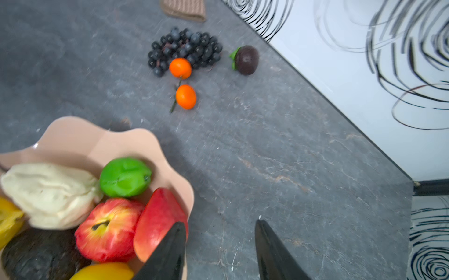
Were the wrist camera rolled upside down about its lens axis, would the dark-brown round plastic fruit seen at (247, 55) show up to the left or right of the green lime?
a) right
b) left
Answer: b) left
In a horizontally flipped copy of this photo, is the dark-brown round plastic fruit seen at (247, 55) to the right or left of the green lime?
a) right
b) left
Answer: b) left
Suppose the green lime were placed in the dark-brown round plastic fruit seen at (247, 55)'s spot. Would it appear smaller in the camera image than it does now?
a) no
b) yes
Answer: b) yes
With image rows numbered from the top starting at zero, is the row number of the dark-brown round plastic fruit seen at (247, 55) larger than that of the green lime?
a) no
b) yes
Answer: a) no
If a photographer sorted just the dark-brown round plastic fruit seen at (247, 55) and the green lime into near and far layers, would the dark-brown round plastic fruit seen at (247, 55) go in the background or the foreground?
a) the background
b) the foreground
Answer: a) the background
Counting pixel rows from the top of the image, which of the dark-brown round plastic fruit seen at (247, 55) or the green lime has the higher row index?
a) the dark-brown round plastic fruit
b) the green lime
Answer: b) the green lime
